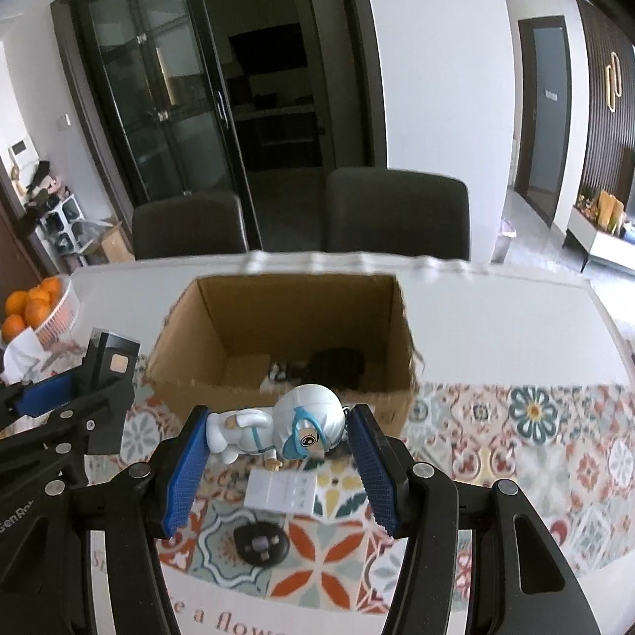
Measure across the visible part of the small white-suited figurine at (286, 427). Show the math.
Physical span ≈ 5.0 cm
Opposite edges: (210, 451), (343, 410)
Span in the image = √((343 - 210)² + (451 - 410)²) = 139 px
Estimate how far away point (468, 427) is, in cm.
31.5
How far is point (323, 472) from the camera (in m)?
0.319
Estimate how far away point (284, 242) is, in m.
2.040
